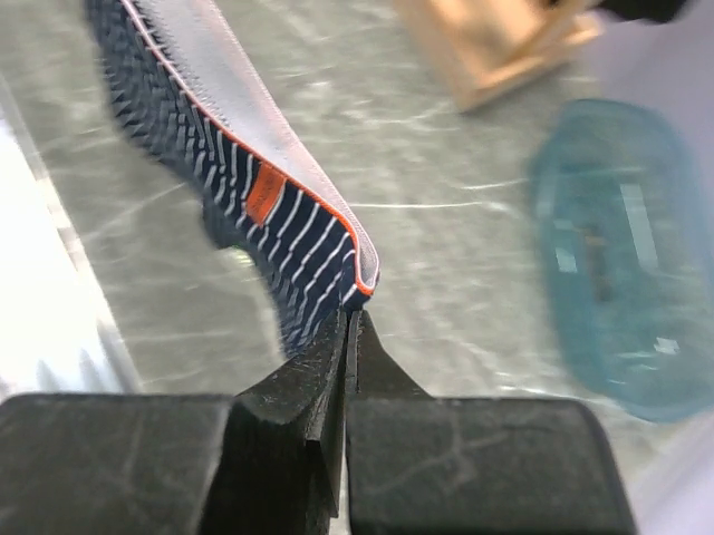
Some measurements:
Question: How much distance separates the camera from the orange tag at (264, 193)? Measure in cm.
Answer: Roughly 17.0 centimeters from the viewpoint.

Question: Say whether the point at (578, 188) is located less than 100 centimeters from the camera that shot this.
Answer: yep

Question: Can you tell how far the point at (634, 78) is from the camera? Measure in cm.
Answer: The point at (634, 78) sits about 60.5 centimeters away.

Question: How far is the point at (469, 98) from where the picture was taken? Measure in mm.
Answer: About 523 millimeters from the camera.

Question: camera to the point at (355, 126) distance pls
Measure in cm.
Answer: 49.3 centimeters.

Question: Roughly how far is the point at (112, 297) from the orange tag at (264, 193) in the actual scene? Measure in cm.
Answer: Somewhere around 28.4 centimeters.

